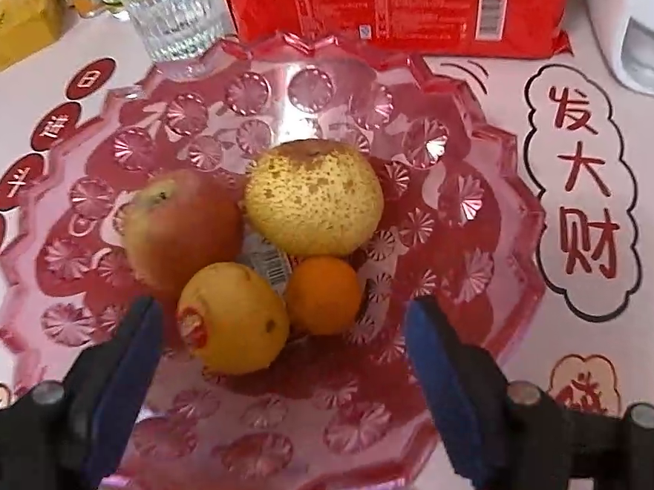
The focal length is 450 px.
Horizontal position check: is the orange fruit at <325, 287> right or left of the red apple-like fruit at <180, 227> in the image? Right.
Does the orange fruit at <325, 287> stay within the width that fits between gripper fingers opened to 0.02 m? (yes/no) No.
